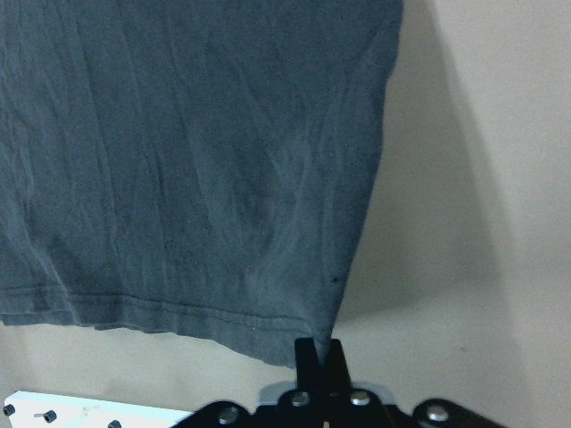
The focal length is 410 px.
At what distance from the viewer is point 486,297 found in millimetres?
198

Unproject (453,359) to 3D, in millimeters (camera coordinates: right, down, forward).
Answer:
(85, 75, 210)

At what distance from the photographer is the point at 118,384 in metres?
0.317

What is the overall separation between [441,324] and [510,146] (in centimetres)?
9.2

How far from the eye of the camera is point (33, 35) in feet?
0.819

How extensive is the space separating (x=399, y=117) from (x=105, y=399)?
0.305 m

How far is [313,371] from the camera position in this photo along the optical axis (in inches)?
5.15

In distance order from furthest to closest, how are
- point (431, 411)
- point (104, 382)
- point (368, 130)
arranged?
point (104, 382), point (368, 130), point (431, 411)

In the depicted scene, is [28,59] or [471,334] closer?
[471,334]

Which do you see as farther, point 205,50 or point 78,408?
point 78,408

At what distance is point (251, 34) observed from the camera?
0.205m

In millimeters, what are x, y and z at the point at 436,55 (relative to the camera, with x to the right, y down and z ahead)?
(67, -70, 183)

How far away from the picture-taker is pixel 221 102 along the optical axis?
8.72 inches

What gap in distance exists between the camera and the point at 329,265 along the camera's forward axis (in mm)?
183

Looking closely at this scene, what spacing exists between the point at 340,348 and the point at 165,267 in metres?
0.149

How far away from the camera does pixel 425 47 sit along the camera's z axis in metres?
0.184

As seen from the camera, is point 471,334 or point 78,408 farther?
point 78,408

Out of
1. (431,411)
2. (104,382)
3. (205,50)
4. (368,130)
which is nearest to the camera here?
(431,411)

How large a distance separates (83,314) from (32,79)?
0.525ft

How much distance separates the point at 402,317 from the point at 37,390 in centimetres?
33.1

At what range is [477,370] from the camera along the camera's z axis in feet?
0.679

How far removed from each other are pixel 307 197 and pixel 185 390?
0.180 metres

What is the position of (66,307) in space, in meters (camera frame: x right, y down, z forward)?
(-0.163, 0.070, 0.304)
